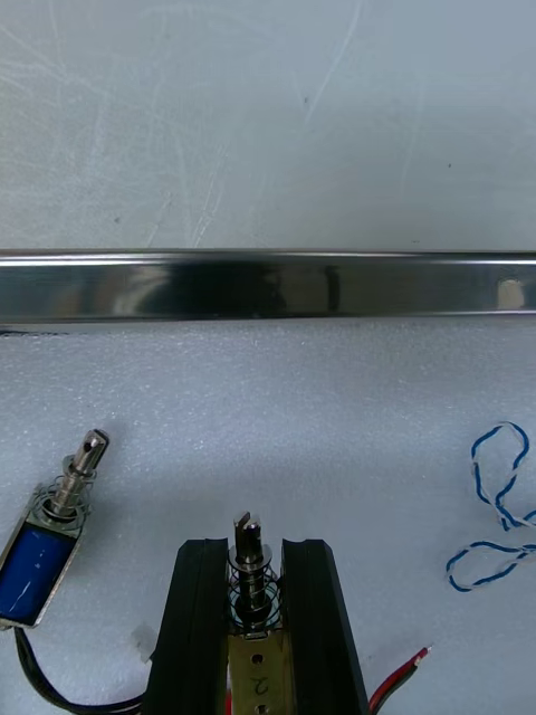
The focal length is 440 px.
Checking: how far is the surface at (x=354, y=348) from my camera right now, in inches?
4.5in, roughly.

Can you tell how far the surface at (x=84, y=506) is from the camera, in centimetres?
Estimated at 11.0cm.

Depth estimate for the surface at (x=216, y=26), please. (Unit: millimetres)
Around 89mm.

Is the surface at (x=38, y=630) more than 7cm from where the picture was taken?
Yes

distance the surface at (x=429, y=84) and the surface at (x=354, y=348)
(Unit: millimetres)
Somewhere around 63mm.

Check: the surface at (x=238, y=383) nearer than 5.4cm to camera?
No

